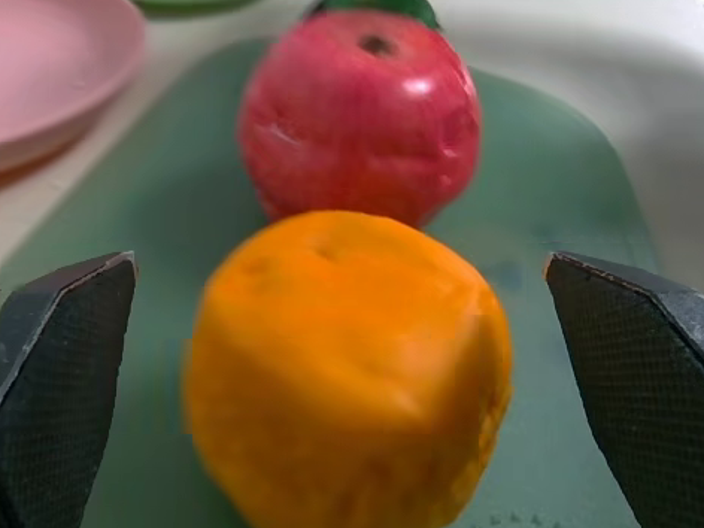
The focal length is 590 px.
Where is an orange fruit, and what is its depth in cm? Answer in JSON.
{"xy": [346, 376], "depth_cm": 9.3}
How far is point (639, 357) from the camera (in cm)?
7.4
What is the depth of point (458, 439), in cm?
9.6
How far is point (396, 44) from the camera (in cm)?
16.9
